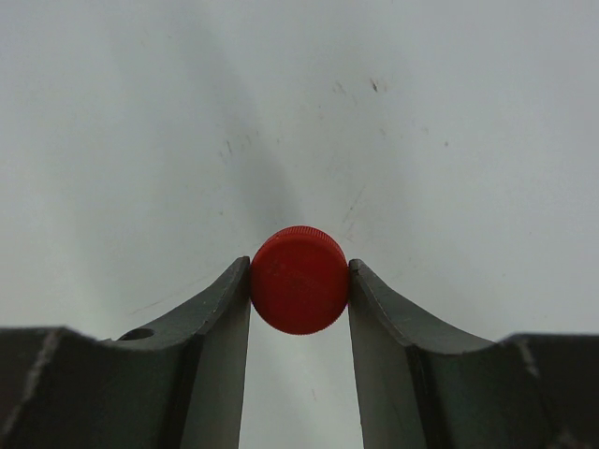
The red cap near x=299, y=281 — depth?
14.0 cm
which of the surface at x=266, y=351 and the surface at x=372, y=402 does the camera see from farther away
the surface at x=266, y=351
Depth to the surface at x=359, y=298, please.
11.6 cm
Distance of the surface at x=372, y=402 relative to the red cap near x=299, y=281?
5.4 cm
